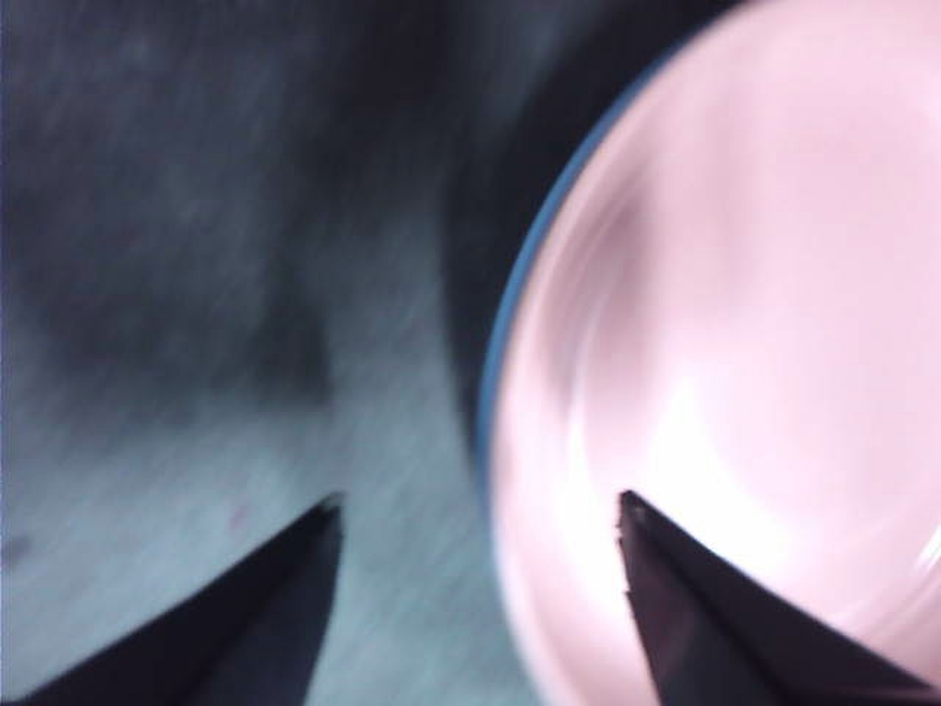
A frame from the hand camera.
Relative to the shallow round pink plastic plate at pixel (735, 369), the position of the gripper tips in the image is lower.
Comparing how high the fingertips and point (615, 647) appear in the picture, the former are higher.
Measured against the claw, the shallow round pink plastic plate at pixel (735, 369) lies right.
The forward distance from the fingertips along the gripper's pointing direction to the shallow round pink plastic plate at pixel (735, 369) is 0.054 m.
